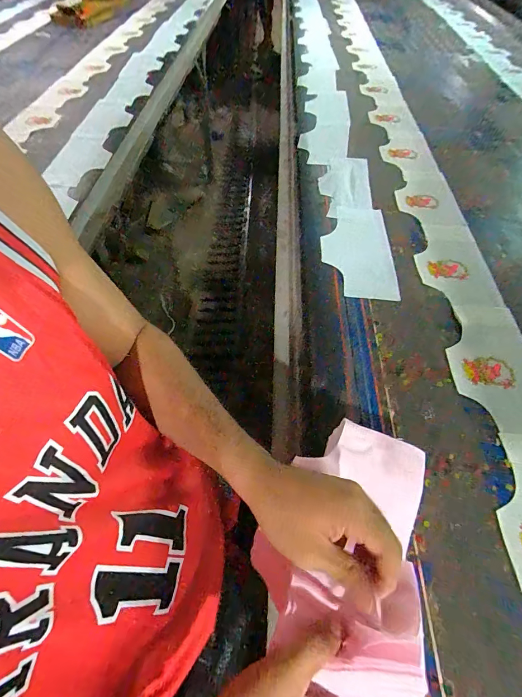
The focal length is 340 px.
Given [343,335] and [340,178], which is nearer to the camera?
[343,335]

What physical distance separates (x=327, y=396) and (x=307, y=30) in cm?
214.9

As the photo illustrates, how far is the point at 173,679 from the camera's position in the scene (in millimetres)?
351

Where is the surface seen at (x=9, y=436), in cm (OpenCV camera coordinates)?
(-13.7, 4.8, 18.7)

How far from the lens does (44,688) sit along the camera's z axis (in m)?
0.21

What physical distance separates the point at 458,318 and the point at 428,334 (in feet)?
0.27

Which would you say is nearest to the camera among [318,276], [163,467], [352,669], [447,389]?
[352,669]

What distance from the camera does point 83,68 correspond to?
1345 millimetres

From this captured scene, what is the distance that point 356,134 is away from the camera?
121.4 cm

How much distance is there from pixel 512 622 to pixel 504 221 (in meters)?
0.79

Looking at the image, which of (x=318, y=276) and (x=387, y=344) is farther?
(x=318, y=276)

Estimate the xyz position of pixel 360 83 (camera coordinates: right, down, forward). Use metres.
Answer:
(0.407, -1.079, 1.401)

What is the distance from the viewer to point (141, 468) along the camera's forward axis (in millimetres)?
313

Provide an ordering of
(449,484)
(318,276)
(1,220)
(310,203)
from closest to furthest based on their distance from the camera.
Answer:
(1,220) → (449,484) → (318,276) → (310,203)

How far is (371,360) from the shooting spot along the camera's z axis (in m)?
0.61

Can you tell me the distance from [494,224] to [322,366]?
57.7cm

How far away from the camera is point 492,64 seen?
1.50 meters

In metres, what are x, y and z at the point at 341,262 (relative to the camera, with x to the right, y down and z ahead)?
(0.179, -0.191, 0.762)

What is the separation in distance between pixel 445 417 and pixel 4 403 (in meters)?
0.57

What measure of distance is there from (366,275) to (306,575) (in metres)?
0.58

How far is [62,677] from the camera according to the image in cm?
22.1

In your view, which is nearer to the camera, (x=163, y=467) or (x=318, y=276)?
(x=163, y=467)

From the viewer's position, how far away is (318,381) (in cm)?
58.9
